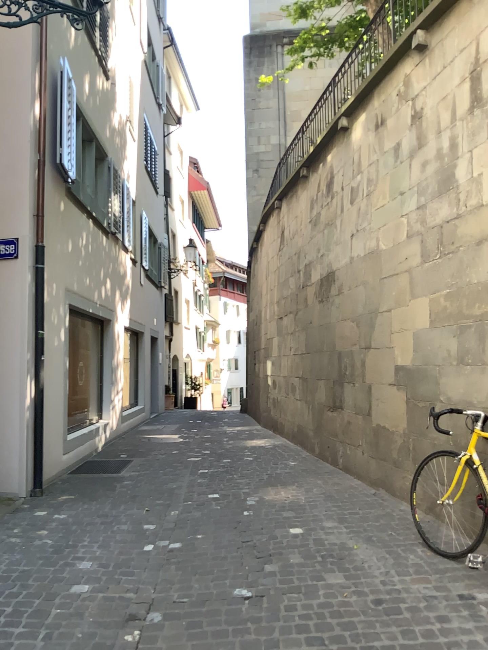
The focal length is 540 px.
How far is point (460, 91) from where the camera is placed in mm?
4059

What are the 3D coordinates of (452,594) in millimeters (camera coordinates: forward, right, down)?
(2932, 1123, 1469)

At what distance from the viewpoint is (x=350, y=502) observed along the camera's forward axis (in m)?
4.68

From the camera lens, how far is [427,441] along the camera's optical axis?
14.3 ft

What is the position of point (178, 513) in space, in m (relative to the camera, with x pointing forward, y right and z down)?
(4.61, -0.57, 1.62)

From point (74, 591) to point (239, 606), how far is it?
979 millimetres

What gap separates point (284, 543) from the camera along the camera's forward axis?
3.81 metres

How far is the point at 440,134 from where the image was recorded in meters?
4.36

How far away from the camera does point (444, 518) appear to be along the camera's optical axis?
3717 mm

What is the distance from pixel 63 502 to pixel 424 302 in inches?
142

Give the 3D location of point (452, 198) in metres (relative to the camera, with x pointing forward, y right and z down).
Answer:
(4.10, 1.57, -0.95)

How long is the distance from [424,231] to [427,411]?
1.48 m

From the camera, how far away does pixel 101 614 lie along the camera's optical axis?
2863 mm

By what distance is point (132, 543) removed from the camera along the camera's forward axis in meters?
3.88

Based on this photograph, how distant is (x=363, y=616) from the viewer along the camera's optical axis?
2.73 metres
